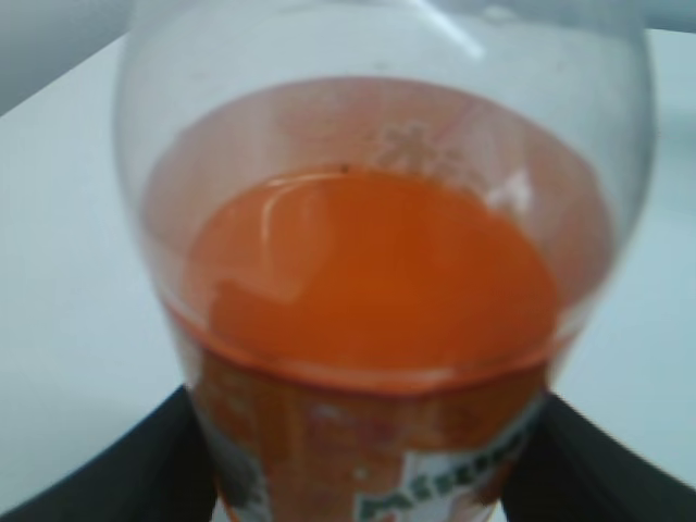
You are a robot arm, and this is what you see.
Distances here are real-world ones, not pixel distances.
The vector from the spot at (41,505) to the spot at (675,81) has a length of 498 millimetres.
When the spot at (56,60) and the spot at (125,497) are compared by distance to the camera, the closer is the spot at (125,497).
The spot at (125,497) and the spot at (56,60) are 548 millimetres apart.
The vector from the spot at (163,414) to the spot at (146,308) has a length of 184 millimetres.
